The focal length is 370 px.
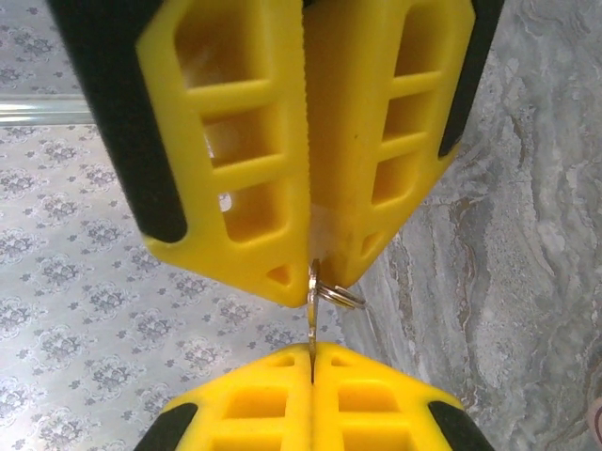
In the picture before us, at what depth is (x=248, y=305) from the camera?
25.16 inches

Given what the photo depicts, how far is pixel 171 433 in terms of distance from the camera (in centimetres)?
5.6

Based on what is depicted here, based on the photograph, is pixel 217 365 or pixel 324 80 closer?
pixel 324 80

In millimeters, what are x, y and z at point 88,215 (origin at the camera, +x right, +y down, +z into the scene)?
(-377, -18, 637)

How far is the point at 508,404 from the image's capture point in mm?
307

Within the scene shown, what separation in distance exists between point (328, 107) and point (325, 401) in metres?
0.051

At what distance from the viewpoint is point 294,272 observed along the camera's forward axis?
67 millimetres

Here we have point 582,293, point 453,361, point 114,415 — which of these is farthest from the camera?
point 114,415

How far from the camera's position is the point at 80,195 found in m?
0.649

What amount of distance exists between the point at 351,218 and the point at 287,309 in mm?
604

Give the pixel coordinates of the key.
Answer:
[312, 323]

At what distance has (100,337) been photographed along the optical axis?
1.843 feet

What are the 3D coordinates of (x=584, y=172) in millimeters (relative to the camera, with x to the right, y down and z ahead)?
(175, -34, 229)

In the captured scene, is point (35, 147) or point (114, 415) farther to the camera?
point (35, 147)

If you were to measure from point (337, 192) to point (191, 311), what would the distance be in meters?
0.594

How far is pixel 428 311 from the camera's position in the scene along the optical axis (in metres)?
0.394

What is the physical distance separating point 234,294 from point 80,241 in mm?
274

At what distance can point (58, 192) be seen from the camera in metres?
0.641
